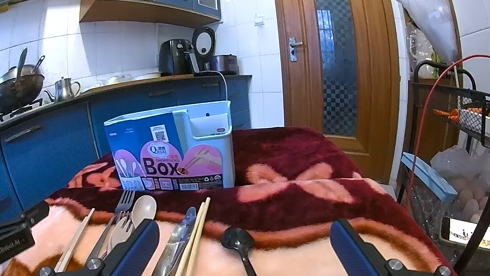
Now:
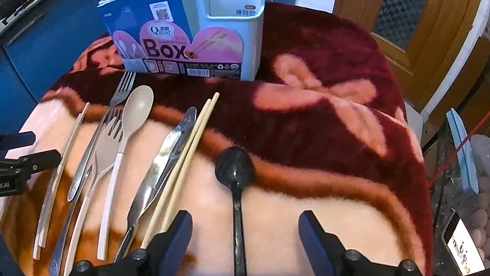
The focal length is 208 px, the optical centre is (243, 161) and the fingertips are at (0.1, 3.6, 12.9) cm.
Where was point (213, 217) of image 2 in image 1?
out of view
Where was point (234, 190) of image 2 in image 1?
[241, 252]
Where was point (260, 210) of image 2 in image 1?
[266, 262]
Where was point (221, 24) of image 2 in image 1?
[204, 142]
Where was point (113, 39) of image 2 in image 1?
[114, 159]
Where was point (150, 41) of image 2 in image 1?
[149, 159]
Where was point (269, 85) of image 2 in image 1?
[247, 186]
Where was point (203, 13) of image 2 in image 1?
[190, 135]
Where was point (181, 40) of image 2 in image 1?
[174, 158]
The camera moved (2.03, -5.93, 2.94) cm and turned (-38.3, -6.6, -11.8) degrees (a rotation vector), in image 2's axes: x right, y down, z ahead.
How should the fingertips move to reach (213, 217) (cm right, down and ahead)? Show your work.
Match in image 1: out of view, so can't triangulate
Depth by eye ≈ 13.8 cm
Right of the camera ≈ -2.0 cm
Down from the camera ≈ 3.9 cm
From the fingertips = (right, down, depth) - fingertips = (-2.0, 3.9, 13.8) - (0.1, 3.6, 12.9) = (-2.1, 0.3, 0.9) cm
Between the fingers? maybe
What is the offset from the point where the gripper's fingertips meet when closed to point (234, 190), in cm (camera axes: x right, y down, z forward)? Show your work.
Match in image 1: (241, 252)
Lens distortion: too large to triangulate
Depth by eye ≈ 14.1 cm
Right of the camera = (x - centre x) × depth / focal length = (234 - 243) × 14.1 / 208 = -0.6 cm
Down from the camera = (y - centre y) × depth / focal length = (190 - 161) × 14.1 / 208 = 2.0 cm
From the fingertips = (right, down, depth) - fingertips = (-0.6, 2.0, 14.1) - (0.1, 3.6, 12.9) = (-0.7, -1.6, 1.2) cm
Between the fingers? no
